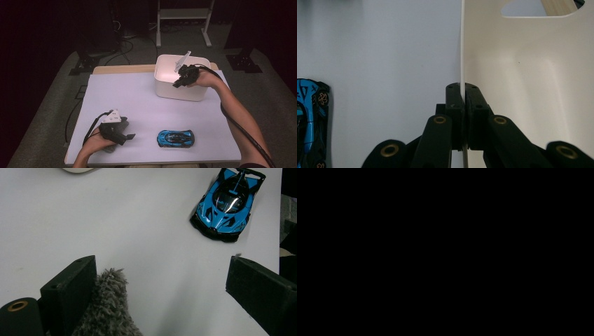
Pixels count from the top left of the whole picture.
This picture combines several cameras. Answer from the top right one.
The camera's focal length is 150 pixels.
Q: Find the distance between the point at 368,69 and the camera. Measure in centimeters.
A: 23.5 cm
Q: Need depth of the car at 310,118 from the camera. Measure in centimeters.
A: 19.1 cm
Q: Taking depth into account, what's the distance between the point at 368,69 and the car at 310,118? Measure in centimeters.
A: 9.5 cm
